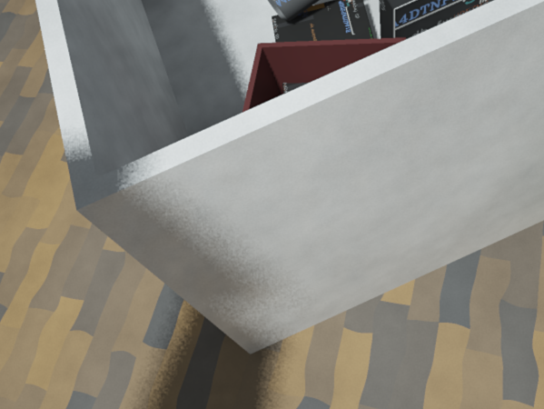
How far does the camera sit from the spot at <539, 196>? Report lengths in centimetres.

About 35.1 cm from the camera.

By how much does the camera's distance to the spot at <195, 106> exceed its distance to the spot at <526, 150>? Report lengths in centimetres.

Just about 21.3 cm.

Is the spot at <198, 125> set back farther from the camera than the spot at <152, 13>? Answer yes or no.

no

